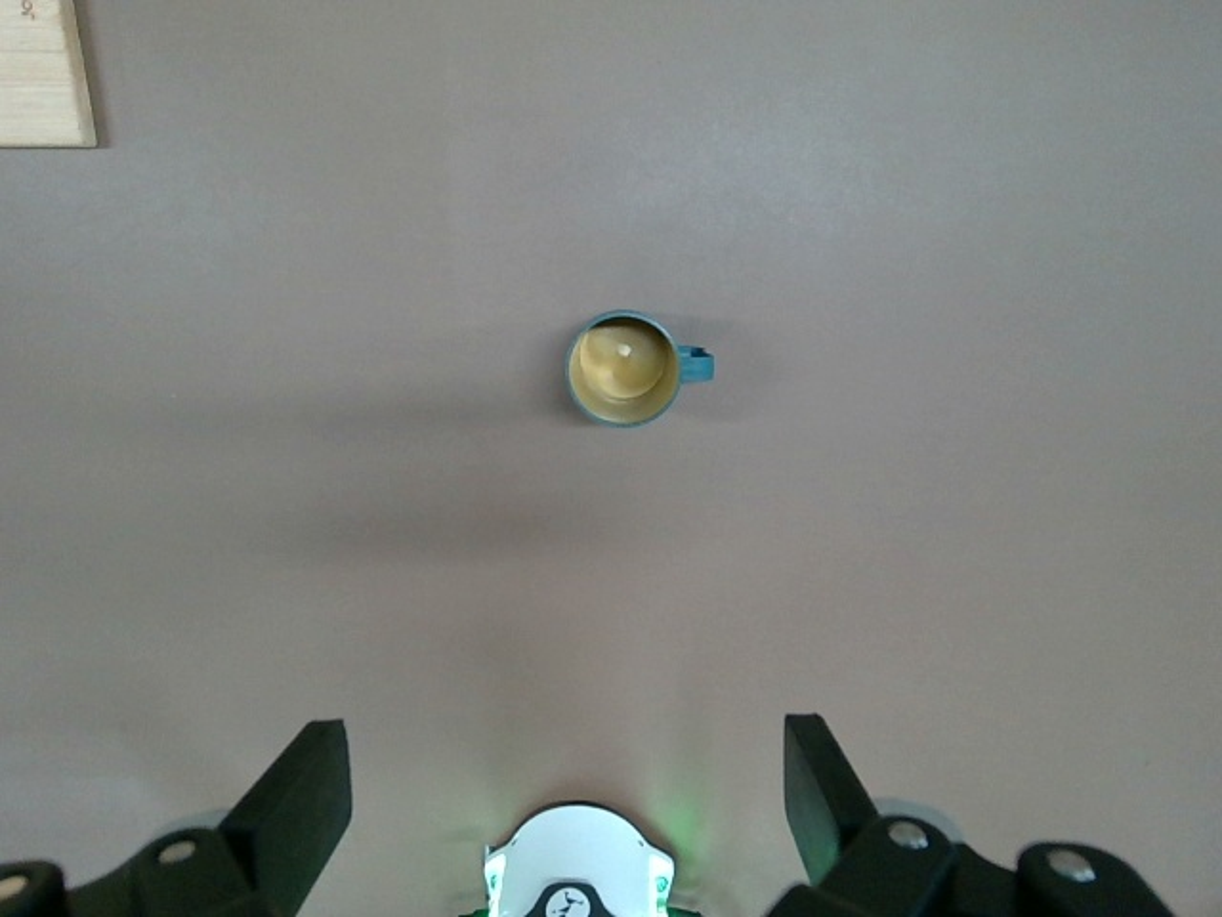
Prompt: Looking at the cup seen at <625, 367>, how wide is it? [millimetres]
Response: about 92 millimetres

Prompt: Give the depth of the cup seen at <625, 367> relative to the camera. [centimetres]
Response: about 60.7 centimetres

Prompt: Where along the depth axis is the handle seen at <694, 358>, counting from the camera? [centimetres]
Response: about 57.7 centimetres

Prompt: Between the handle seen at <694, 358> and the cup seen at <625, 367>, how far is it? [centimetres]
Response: about 6.1 centimetres

